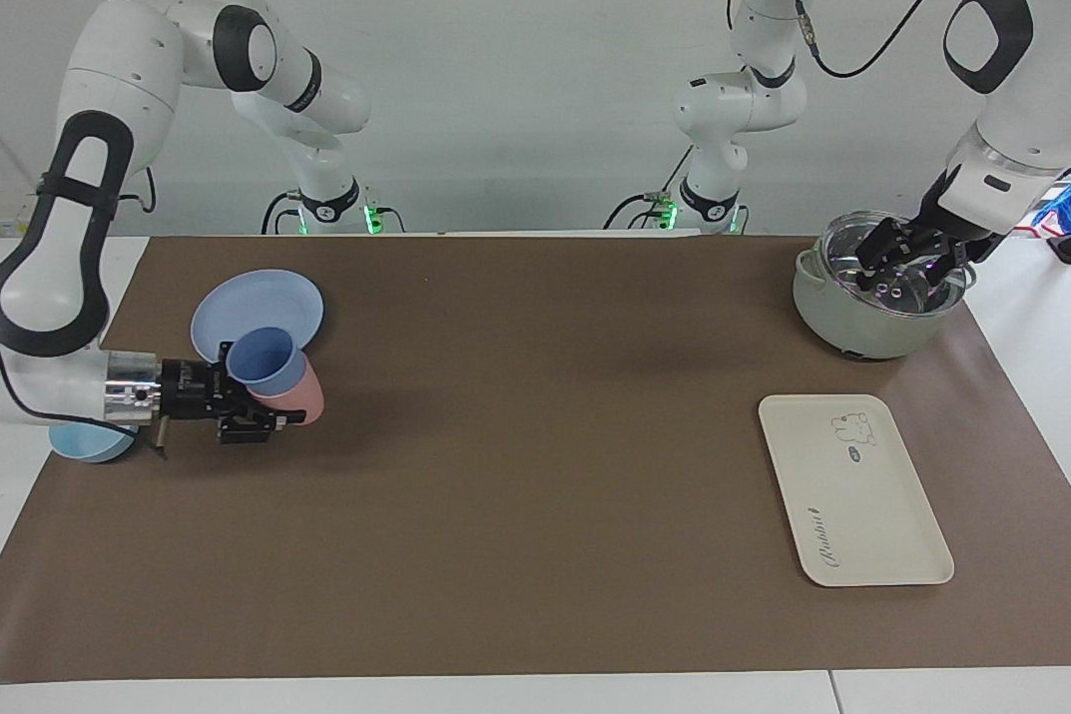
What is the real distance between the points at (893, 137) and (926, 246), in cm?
145.0
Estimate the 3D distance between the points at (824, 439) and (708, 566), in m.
0.300
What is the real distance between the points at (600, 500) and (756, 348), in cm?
41.4
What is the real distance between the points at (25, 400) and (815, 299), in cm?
111.5
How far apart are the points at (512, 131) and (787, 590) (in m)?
1.390
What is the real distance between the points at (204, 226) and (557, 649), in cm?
178.7
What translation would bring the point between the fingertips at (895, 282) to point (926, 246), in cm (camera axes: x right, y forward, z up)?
-1.6, -8.1, 2.9
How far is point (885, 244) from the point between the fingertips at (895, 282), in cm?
11.3
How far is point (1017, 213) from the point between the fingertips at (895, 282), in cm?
20.8
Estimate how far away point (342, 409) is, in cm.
101.1
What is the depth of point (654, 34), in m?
1.547
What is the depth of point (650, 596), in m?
0.844
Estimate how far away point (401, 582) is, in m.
0.849
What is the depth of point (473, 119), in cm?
172.1
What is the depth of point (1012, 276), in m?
1.218
